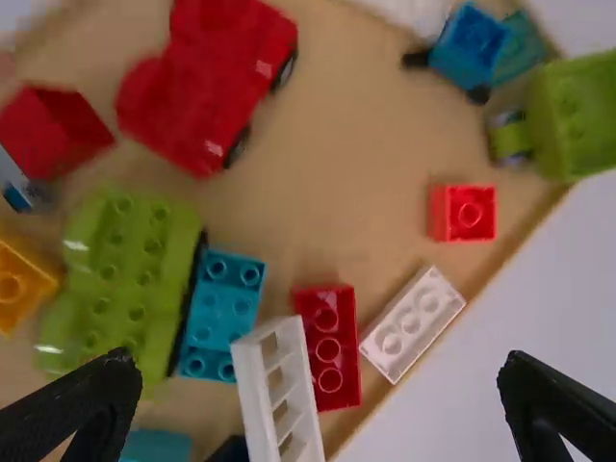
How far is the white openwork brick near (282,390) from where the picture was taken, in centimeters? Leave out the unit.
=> 17.6
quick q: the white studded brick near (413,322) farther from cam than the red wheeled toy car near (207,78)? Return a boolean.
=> true
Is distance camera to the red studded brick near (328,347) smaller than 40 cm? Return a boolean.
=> true
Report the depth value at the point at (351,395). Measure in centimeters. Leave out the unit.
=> 20.2
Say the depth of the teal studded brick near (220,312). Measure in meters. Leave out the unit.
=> 0.189
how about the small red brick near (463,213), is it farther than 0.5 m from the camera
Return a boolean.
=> false
